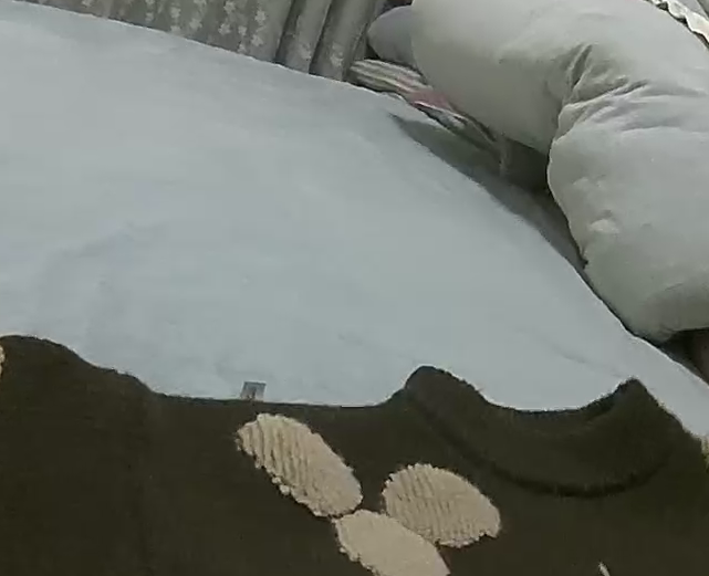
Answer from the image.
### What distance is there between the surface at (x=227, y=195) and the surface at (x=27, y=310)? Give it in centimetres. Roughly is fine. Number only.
27

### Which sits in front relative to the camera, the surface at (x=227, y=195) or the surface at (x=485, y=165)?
surface at (x=227, y=195)

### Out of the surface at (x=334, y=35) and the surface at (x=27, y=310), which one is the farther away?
surface at (x=334, y=35)

